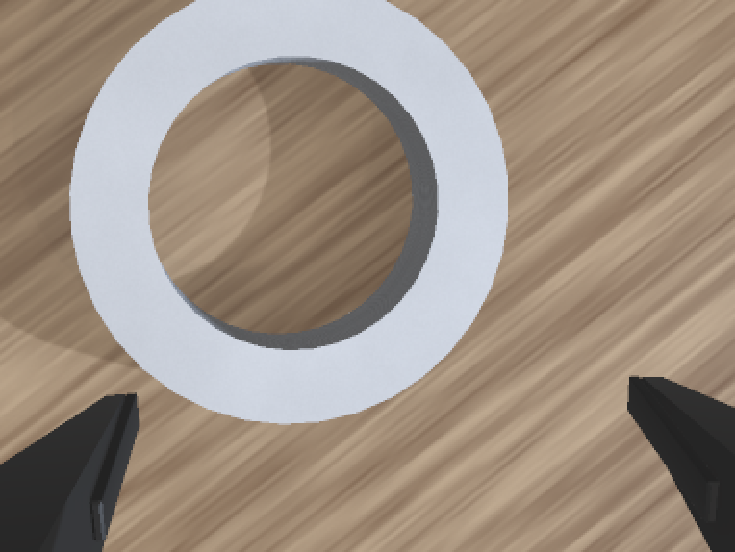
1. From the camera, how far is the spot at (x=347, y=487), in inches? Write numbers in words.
Twelve inches
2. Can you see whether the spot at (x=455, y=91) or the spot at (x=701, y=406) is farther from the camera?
The spot at (x=455, y=91)
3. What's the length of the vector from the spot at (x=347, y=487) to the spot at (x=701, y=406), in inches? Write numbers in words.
Seven inches
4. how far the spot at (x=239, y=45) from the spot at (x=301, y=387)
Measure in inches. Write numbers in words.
Four inches
